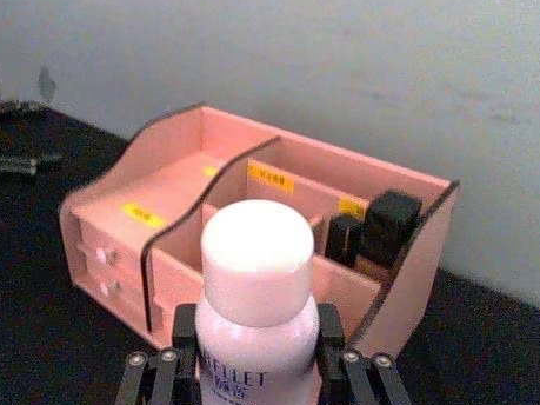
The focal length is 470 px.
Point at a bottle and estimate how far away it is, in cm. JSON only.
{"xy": [257, 311], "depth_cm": 13.0}
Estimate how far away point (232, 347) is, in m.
0.136
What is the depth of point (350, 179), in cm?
41.3
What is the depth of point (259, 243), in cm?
12.9
